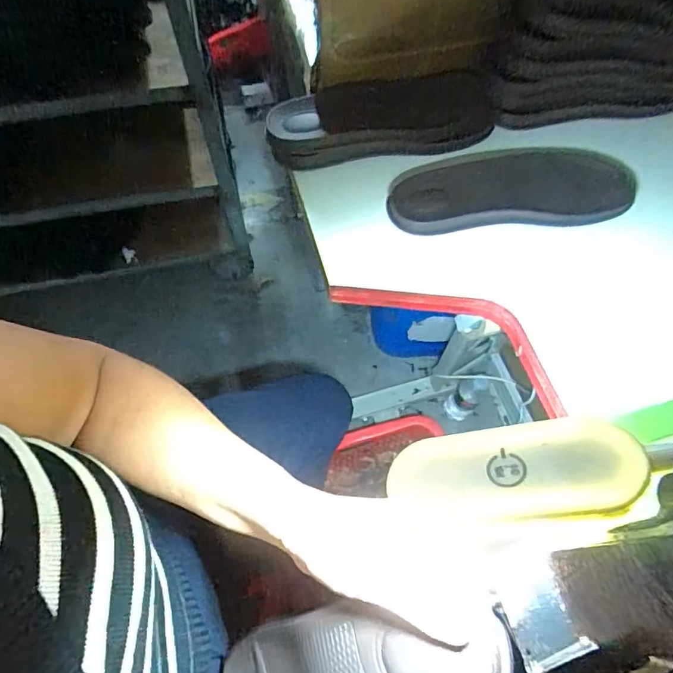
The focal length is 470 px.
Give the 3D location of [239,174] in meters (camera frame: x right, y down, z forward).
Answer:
(-0.313, -0.520, 1.516)

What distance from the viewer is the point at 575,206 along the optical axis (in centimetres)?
52.9

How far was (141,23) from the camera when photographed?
0.829 meters

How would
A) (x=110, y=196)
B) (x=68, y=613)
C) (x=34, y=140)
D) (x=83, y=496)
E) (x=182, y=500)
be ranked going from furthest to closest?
(x=110, y=196) > (x=34, y=140) > (x=182, y=500) > (x=83, y=496) > (x=68, y=613)

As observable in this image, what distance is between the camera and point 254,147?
5.125 ft

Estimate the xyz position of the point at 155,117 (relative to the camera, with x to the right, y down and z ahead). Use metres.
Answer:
(-0.327, -0.395, 0.849)

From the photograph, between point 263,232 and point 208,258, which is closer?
point 208,258

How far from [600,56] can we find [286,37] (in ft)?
3.995

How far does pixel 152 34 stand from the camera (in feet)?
2.732

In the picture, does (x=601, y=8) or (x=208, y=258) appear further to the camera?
(x=208, y=258)

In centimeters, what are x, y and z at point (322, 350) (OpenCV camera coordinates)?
(-3.7, 3.9, 127.2)

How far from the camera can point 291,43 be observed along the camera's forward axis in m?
1.479

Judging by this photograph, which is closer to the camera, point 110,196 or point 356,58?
point 356,58

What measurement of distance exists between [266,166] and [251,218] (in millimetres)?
223

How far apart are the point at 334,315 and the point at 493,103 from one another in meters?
0.776

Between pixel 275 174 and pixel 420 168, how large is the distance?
103.5 cm

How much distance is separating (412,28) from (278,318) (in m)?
0.843

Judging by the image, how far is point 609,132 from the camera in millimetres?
611

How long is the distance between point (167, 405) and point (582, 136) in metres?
0.592

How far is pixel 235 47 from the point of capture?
4.972 feet

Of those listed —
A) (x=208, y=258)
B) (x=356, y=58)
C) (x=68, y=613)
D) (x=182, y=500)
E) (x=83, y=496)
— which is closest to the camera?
(x=68, y=613)

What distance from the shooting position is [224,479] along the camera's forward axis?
328mm

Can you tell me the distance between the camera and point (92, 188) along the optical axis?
94.3 cm
